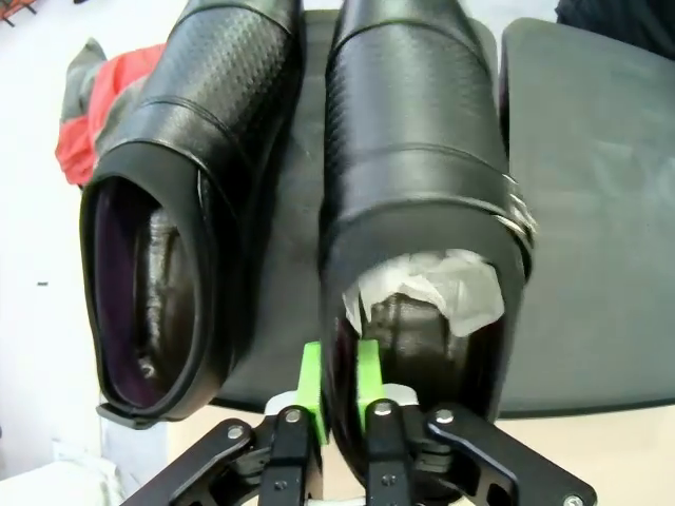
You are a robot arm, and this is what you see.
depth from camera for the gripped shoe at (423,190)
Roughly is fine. 0.11 metres
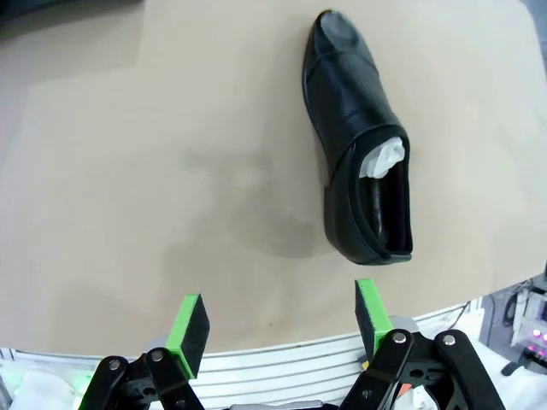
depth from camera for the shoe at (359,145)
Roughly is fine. 0.25 metres
